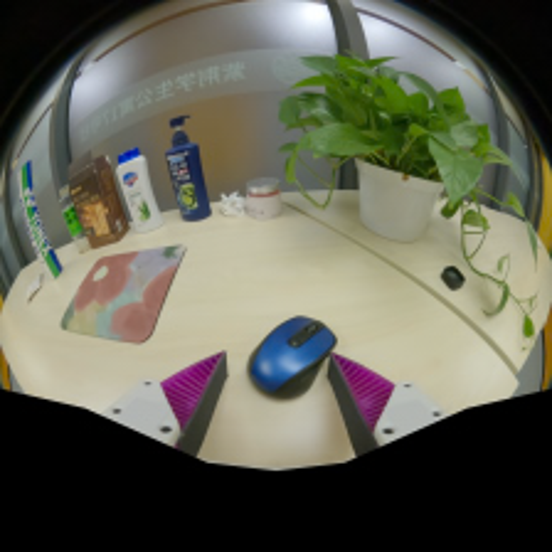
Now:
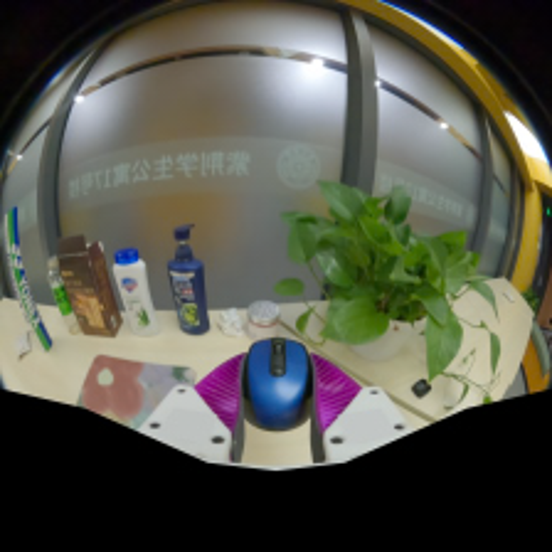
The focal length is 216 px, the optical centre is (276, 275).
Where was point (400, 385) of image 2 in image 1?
[427, 270]
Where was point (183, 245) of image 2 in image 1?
[178, 131]
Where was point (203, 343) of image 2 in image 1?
[202, 226]
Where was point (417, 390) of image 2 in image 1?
[448, 279]
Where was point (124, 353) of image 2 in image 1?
[124, 250]
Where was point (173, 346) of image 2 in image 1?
[172, 233]
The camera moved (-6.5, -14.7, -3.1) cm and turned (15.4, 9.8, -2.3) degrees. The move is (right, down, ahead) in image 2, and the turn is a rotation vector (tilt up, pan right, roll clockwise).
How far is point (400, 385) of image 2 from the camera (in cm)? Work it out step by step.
Same point in image 1: (427, 270)
Lens distortion: too large to triangulate
Depth: about 34.8 cm
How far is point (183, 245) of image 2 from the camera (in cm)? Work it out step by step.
Same point in image 1: (178, 131)
Lens distortion: too large to triangulate
Depth: about 38.1 cm
